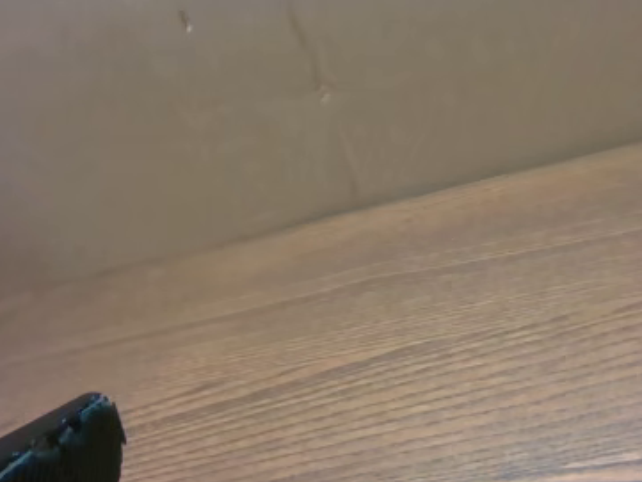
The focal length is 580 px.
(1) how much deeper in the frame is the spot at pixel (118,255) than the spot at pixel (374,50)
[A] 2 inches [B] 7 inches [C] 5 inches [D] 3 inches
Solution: [B] 7 inches
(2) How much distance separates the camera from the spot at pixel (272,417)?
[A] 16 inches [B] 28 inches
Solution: [A] 16 inches
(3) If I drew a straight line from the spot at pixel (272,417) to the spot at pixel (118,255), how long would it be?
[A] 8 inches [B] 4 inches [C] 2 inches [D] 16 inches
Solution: [D] 16 inches
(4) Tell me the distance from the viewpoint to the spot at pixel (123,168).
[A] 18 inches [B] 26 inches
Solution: [B] 26 inches
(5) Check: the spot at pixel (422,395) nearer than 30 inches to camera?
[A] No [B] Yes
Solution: [B] Yes
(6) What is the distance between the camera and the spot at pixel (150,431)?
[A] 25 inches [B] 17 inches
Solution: [B] 17 inches
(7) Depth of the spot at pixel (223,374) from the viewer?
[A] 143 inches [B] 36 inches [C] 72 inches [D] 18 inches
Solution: [D] 18 inches
